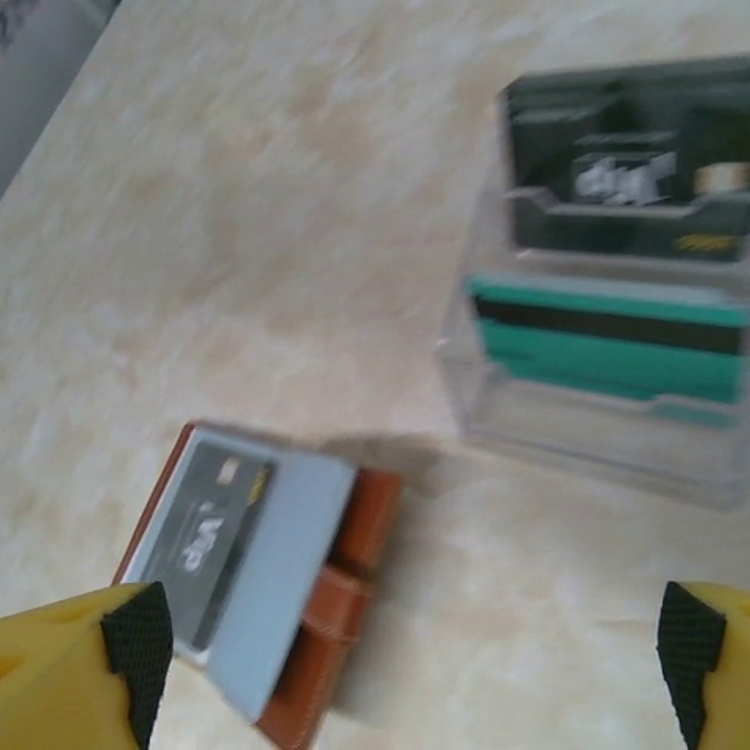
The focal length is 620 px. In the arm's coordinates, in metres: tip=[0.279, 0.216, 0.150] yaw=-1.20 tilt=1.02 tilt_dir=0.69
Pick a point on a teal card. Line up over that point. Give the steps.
Teal card: at (608, 347)
Going straight down, the gripper lands at: (602, 665)
Error right in the picture ≈ 0.024 m
Error up in the picture ≈ 0.095 m
Picture right, in the arm's axes = (cos(yaw), sin(yaw)) = (cos(-1.20), sin(-1.20)) = (0.362, -0.932)
Picture up, in the arm's axes = (-sin(yaw), cos(yaw)) = (0.932, 0.362)
Move = error right × picture right + error up × picture up = 0.024 × (0.362, -0.932) + 0.095 × (0.932, 0.362) = (0.097, 0.012) m
Target = tip + move = (0.279, 0.216) + (0.097, 0.012) = (0.376, 0.228) m
Distance to move = √(0.097² + 0.012²) = 0.098 m
Lined up before the move (within 0.02 m)? 0.098 ≥ 0.02, so no
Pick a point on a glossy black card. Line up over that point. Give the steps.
Glossy black card: at (639, 157)
Going straight down, the gripper lands at: (602, 665)
Error right in the picture ≈ 0.047 m
Error up in the picture ≈ 0.151 m
Picture right, in the arm's axes = (cos(yaw), sin(yaw)) = (cos(-1.20), sin(-1.20)) = (0.362, -0.932)
Picture up, in the arm's axes = (-sin(yaw), cos(yaw)) = (0.932, 0.362)
Move = error right × picture right + error up × picture up = 0.047 × (0.362, -0.932) + 0.151 × (0.932, 0.362) = (0.158, 0.011) m
Target = tip + move = (0.279, 0.216) + (0.158, 0.011) = (0.437, 0.227) m
Distance to move = √(0.158² + 0.011²) = 0.158 m
Lined up before the move (within 0.02 m)? 0.158 ≥ 0.02, so no
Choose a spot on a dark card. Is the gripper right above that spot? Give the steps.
Dark card: at (217, 539)
Going straight down, the gripper lands at: (602, 665)
Error right in the picture ≈ -0.160 m
Error up in the picture ≈ 0.056 m
Picture right, in the arm's axes = (cos(yaw), sin(yaw)) = (cos(-1.20), sin(-1.20)) = (0.362, -0.932)
Picture up, in the arm's axes = (-sin(yaw), cos(yaw)) = (0.932, 0.362)
Move = error right × picture right + error up × picture up = -0.160 × (0.362, -0.932) + 0.056 × (0.932, 0.362) = (-0.006, 0.169) m
Target = tip + move = (0.279, 0.216) + (-0.006, 0.169) = (0.273, 0.385) m
Distance to move = √((-0.006)² + 0.169²) = 0.169 m
Lined up (within 0.02 m)? 0.169 ≥ 0.02, so no
